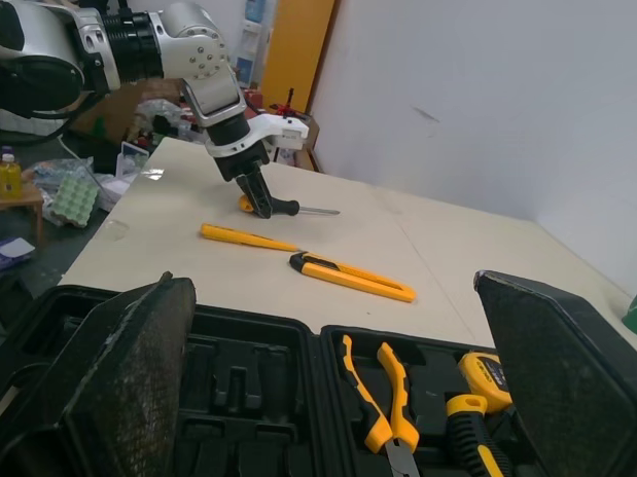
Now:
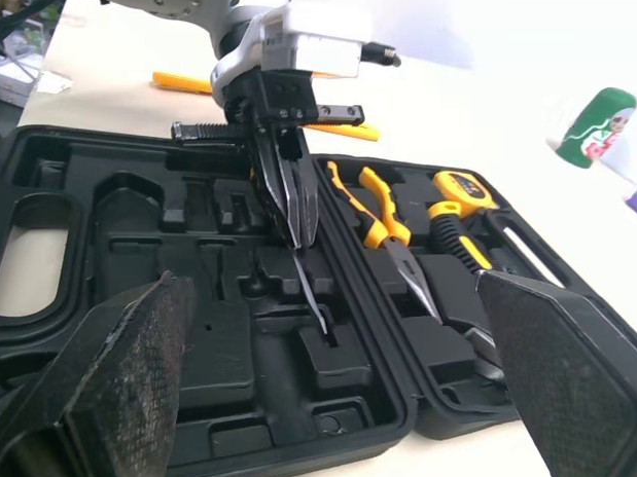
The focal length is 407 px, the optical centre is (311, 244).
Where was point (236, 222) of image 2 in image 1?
[229, 402]
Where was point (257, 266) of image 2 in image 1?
[235, 466]
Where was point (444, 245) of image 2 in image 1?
[459, 453]
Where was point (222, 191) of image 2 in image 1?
[224, 364]
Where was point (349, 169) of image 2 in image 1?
[366, 344]
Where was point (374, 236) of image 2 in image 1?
[375, 437]
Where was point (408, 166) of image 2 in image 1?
[432, 343]
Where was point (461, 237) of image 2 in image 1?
[480, 447]
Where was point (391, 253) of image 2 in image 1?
[392, 462]
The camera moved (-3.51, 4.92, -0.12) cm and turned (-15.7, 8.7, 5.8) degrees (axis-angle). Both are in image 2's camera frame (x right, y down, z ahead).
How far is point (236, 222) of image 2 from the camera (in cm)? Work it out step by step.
Match in image 1: (229, 402)
Lens distortion: small
Without the rotation = (229, 402) rotated by (15.7, -8.7, -5.8) degrees = (181, 297)
Parallax in y = 297 - 222 = 75 px
Pixels from centre = 297 - 244 = 53 px
Depth = (focal length * move down - pixels from centre * move ahead) / parallax = (407 * 4.92 - 53 * (-0.12)) / 75 = (2002.44 - (-6.36)) / 75 = 2008.8 / 75 = 26.8 cm
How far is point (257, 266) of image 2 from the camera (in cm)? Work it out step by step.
Match in image 1: (235, 466)
Lens distortion: small
Without the rotation = (235, 466) rotated by (15.7, -8.7, -5.8) degrees = (196, 351)
Parallax in y = 351 - 266 = 85 px
Pixels from centre = 351 - 244 = 107 px
Depth = (focal length * move down - pixels from centre * move ahead) / parallax = (407 * 4.92 - 107 * (-0.12)) / 85 = (2002.44 - (-12.84)) / 85 = 2015.28 / 85 = 23.7 cm
